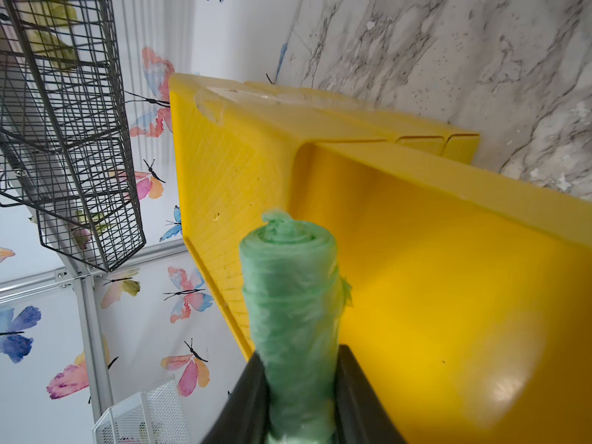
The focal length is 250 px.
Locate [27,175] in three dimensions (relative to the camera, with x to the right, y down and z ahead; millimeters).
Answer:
(-377, -61, 347)

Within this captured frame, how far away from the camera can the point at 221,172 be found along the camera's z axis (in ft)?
0.60

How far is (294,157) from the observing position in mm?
110

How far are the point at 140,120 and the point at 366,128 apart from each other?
0.41m

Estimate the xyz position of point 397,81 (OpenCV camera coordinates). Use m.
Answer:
(0.119, -0.153, 0.290)

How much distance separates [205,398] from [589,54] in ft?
2.55

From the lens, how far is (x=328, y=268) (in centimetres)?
8.1

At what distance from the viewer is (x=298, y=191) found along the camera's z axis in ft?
0.40

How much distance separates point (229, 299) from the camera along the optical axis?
0.767ft

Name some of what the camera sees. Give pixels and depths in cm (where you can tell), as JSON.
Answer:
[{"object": "green roll", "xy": [291, 293], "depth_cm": 7.9}, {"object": "drawer", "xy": [515, 200]}]

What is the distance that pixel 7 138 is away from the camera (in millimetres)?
302

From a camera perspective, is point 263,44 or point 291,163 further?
point 263,44

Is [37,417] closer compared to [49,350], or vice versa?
[37,417]

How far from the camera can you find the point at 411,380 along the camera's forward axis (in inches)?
6.66

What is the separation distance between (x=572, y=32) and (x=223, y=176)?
0.900ft

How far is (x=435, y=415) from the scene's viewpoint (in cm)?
16.1

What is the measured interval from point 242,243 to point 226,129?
0.10 metres

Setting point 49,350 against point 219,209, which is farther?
point 49,350
